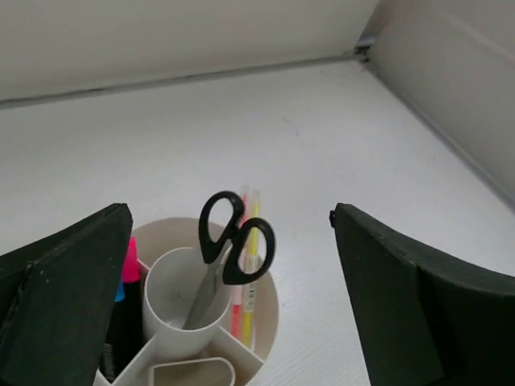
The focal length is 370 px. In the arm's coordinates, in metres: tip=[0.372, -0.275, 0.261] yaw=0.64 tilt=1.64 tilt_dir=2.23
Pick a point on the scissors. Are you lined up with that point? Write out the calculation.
Scissors: pixel (221, 274)
Going straight down, the gripper lands at: (191, 332)
Gap right in the picture ≈ 0.018 m
Gap up in the picture ≈ 0.040 m
Picture right, in the arm's axes = (cos(yaw), sin(yaw)) = (cos(0.64), sin(0.64)) = (0.802, 0.597)
Picture up, in the arm's axes = (-sin(yaw), cos(yaw)) = (-0.597, 0.802)
Move = gap right × picture right + gap up × picture up = 0.018 × (0.802, 0.597) + 0.040 × (-0.597, 0.802) = (-0.009, 0.043) m
New position = tip + move = (0.372, -0.275) + (-0.009, 0.043) = (0.363, -0.232) m
Distance to move = √((-0.009)² + 0.043²) = 0.044 m
Lined up (within 0.02 m)? 0.044 ≥ 0.02, so no
